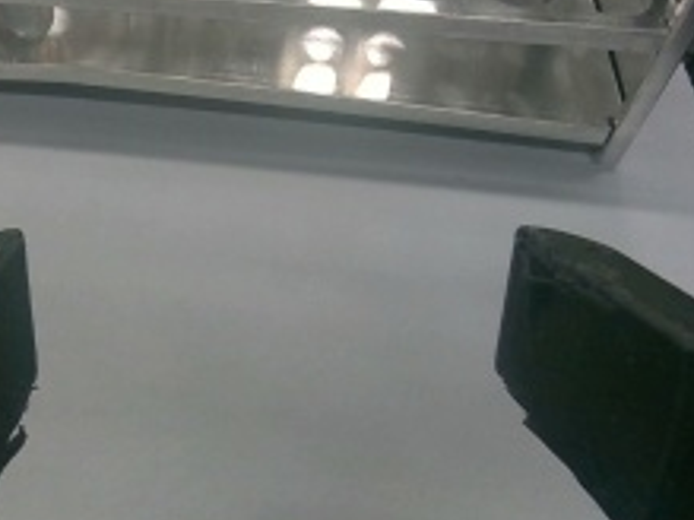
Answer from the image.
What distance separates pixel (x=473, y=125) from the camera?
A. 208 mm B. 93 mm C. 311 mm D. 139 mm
A.
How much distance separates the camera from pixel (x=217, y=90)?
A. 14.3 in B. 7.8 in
B.
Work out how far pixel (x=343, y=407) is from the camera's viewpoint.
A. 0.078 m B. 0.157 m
B.
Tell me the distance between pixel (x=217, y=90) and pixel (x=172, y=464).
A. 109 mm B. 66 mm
A.
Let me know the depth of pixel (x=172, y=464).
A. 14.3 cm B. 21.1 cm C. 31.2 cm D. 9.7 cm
A.
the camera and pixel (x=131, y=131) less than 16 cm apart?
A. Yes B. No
B.
